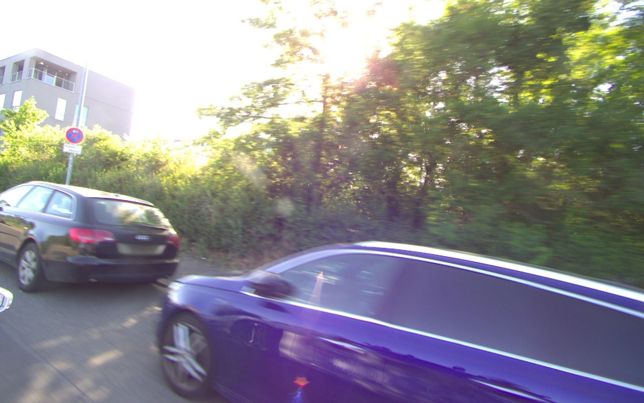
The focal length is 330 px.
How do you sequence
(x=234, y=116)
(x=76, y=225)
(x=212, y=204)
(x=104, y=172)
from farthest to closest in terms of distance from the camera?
(x=104, y=172) → (x=212, y=204) → (x=234, y=116) → (x=76, y=225)

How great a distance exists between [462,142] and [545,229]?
2.09 metres

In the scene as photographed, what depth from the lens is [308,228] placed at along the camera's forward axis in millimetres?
6938

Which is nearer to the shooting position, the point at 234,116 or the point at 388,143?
the point at 388,143

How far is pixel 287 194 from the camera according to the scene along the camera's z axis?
8451mm

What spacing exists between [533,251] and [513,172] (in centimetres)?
145

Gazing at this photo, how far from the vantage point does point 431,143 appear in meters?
5.10

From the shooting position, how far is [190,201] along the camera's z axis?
28.9 ft

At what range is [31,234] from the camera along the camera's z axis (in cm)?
449

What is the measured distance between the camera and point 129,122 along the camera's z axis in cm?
4655

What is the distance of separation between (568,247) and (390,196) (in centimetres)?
292

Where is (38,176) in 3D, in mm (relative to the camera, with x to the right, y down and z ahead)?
(-11947, -1385, 13858)

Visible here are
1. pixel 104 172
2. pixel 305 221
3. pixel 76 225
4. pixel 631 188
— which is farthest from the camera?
pixel 104 172

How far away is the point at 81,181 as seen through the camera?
1192cm

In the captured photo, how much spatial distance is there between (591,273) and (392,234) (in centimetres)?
292

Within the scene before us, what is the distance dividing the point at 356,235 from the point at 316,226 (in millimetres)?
926

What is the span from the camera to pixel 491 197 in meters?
5.27

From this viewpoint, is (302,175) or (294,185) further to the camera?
(294,185)

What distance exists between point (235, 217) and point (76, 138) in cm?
886

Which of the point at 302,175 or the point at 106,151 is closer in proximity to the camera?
the point at 302,175

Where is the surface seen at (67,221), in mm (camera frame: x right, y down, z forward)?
(-3346, 136, 4330)

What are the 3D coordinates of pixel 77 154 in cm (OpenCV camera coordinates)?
(-915, -201, 1234)

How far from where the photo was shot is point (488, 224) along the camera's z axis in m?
5.14
